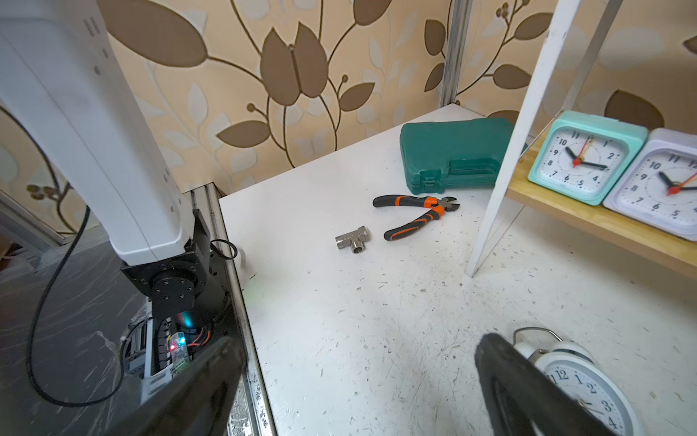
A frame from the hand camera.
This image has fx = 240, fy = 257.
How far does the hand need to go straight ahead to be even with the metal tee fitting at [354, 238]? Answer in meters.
0.280 meters
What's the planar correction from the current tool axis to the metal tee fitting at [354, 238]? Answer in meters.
0.002 meters to the left / 0.126 meters down
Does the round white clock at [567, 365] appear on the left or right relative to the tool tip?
right
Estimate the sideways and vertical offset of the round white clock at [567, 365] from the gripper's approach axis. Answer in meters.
0.211 meters to the right / 0.148 meters down
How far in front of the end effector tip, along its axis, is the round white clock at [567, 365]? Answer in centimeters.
9.3 centimeters
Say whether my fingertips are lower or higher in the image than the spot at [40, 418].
higher
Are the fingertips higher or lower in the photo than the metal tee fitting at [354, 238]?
lower
